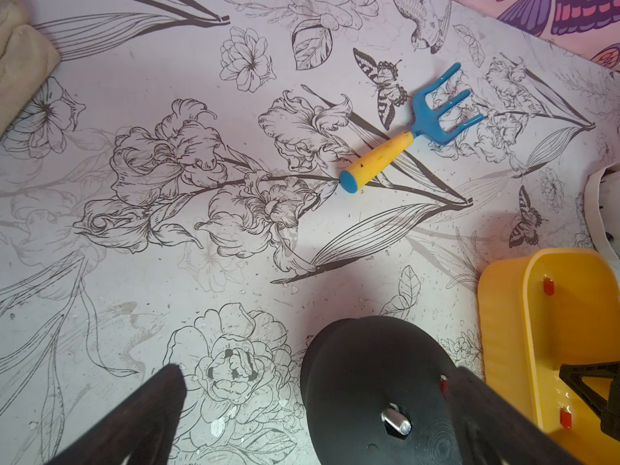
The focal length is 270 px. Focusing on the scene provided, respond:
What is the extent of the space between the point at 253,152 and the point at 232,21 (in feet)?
0.426

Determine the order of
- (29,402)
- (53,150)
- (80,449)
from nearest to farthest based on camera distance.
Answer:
(80,449) < (29,402) < (53,150)

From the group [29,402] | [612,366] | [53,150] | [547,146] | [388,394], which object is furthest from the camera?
[547,146]

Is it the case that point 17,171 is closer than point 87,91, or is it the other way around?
point 17,171

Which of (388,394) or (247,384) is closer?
(388,394)

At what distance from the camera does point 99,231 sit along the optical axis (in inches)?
8.50

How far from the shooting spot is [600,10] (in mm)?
423

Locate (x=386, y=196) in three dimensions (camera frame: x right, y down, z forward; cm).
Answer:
(8.7, -3.8, 30.4)

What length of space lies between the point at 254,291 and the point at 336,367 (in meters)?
0.099

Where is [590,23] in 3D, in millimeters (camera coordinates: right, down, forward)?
(478, -334, 444)

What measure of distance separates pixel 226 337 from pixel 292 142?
0.602 ft

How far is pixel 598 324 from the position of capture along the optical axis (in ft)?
1.061

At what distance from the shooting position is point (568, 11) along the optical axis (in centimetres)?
42.6

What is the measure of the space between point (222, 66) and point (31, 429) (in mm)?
305

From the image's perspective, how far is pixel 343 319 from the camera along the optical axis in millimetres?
268

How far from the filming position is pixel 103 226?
0.713 ft

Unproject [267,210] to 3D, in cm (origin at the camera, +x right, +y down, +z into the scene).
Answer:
(-4.1, -2.0, 25.9)

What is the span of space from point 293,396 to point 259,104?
0.857ft

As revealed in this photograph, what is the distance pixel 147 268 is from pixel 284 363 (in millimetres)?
139

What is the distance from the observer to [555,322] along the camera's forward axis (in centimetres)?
35.7

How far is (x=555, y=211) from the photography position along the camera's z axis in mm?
395

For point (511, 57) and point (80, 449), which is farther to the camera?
point (511, 57)

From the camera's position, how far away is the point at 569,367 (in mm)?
328
